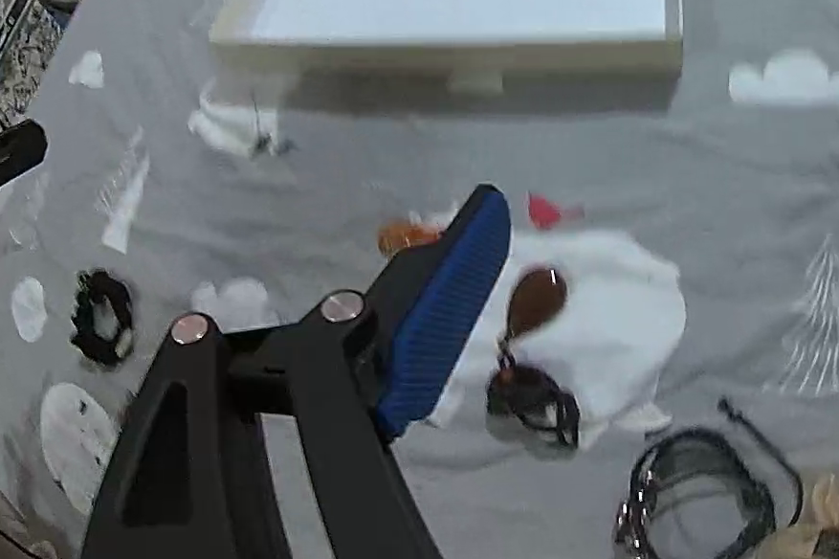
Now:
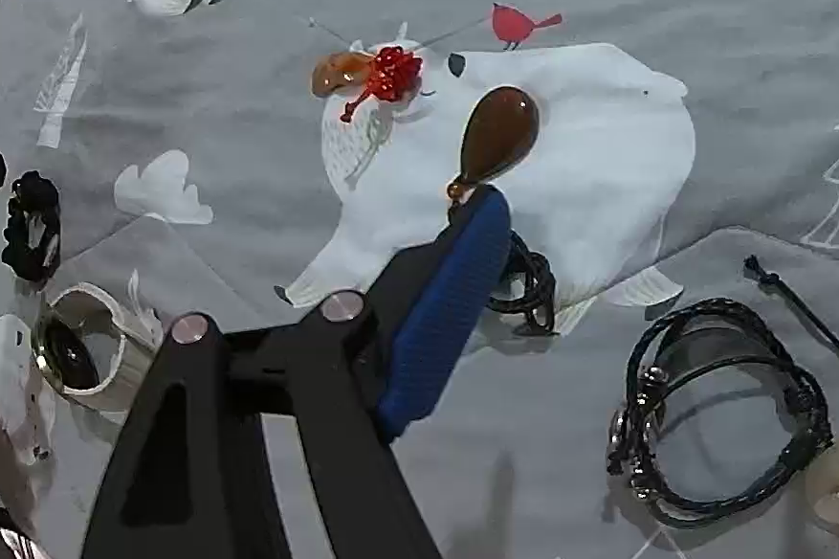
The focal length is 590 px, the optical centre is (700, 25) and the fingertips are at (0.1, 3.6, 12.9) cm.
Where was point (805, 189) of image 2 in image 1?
[766, 349]
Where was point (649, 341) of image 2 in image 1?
[646, 454]
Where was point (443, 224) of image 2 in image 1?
[493, 364]
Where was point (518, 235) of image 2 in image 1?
[551, 377]
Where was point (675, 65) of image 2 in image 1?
[673, 252]
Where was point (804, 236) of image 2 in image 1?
[763, 385]
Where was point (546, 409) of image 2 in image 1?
[569, 498]
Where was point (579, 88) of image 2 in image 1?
[598, 268]
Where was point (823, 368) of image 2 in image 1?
[771, 479]
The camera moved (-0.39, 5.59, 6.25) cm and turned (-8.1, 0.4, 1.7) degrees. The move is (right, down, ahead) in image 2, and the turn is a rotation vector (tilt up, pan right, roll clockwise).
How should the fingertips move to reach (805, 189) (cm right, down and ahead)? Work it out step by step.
Same point in image 1: (766, 349)
Lens distortion: too large to triangulate
Estimated depth ≈ 19.2 cm
Right of the camera ≈ 3.5 cm
Down from the camera ≈ 5.5 cm
Offset = (right, down, depth) - fingertips = (3.5, 5.5, 19.2) - (0.1, 3.6, 12.9) = (3.4, 1.9, 6.3) cm
Would the fingertips close on that exact spot? no
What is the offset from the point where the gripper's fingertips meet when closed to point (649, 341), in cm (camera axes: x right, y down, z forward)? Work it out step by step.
Same point in image 1: (646, 454)
Lens distortion: too large to triangulate
Estimated depth ≈ 15.9 cm
Right of the camera ≈ -1.5 cm
Down from the camera ≈ 9.5 cm
Offset = (right, down, depth) - fingertips = (-1.5, 9.5, 15.9) - (0.1, 3.6, 12.9) = (-1.6, 5.9, 3.0) cm
Would the fingertips close on that exact spot? no
